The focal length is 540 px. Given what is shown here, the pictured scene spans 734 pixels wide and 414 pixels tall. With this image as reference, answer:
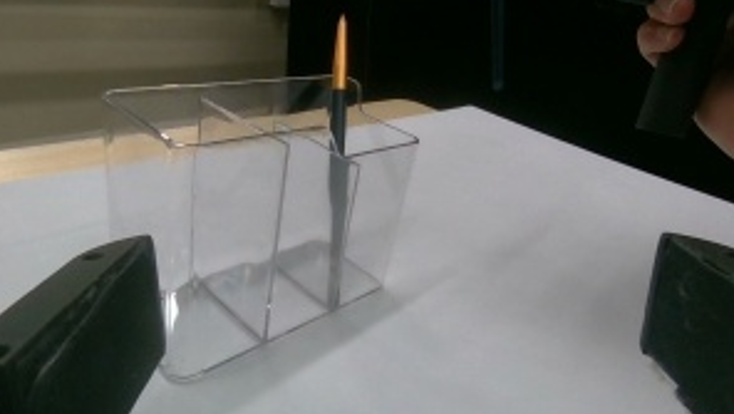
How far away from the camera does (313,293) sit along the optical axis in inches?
9.61

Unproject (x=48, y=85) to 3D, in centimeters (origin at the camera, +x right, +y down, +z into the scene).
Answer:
(-83.3, -31.7, 138.2)

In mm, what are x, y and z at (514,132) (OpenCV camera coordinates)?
(165, -83, 613)

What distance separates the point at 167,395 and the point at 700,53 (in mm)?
279

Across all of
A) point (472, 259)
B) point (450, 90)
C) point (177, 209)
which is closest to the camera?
point (177, 209)

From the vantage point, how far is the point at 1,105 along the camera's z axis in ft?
4.306

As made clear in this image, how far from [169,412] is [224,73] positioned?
5.735ft

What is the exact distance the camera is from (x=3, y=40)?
126.5 cm

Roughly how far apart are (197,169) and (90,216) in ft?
0.566

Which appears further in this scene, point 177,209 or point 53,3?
point 53,3

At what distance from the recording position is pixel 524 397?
0.772 feet

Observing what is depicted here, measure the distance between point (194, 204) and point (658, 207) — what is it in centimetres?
43.4

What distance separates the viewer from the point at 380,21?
1.382 meters

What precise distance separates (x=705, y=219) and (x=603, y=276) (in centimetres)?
18.8

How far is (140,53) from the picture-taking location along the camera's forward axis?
1.548 m

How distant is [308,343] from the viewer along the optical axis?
242 mm

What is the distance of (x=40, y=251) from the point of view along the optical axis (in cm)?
26.6

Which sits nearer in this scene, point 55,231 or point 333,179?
point 333,179

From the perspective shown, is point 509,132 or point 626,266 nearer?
point 626,266

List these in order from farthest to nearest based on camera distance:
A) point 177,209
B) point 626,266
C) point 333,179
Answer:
point 626,266
point 333,179
point 177,209

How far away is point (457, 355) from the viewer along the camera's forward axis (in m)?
0.252

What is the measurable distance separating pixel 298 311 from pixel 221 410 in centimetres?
5.7

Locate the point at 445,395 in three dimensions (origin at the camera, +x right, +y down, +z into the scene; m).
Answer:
(0.033, 0.080, 0.228)
